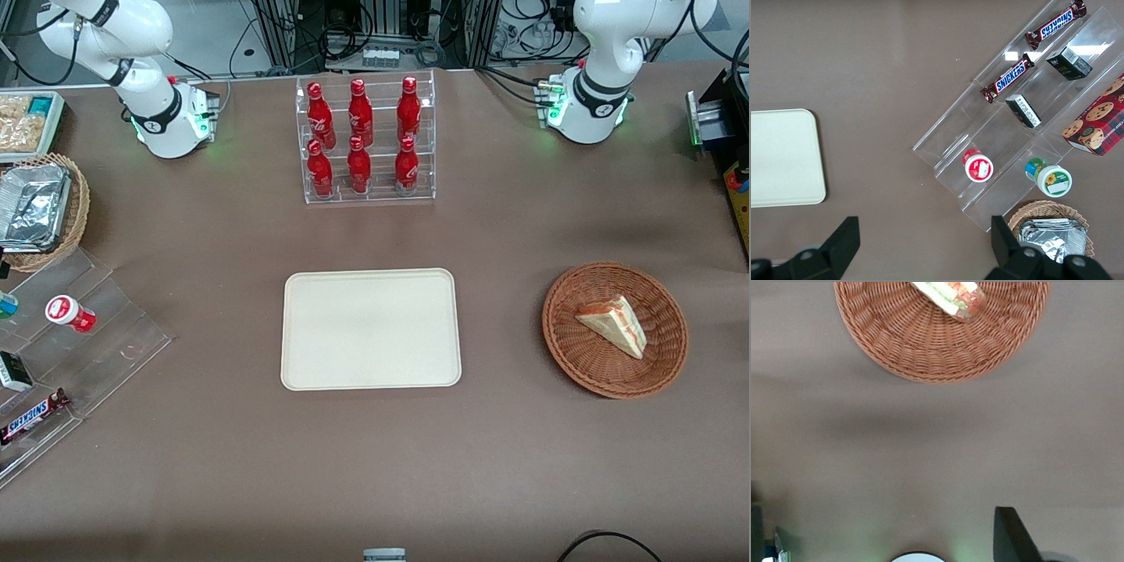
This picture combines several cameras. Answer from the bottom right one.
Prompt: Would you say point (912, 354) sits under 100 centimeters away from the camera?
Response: Yes

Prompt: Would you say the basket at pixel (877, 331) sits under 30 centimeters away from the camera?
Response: No

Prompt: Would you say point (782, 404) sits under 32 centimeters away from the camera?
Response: No

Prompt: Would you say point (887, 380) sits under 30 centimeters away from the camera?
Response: No

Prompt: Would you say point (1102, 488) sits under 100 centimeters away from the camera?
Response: Yes

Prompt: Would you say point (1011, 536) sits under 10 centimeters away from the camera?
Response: No

